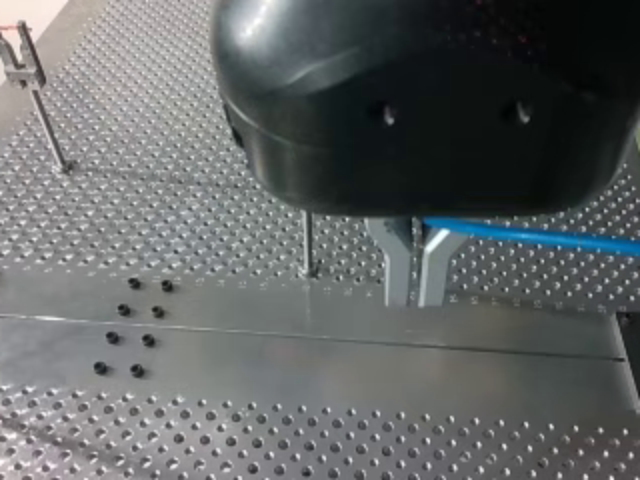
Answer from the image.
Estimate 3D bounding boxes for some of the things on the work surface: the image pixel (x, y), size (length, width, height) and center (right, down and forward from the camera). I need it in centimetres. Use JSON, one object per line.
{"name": "metal post", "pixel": [309, 263], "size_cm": [3.5, 1.0, 4.6], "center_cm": [-1.0, 0.5, 58.0]}

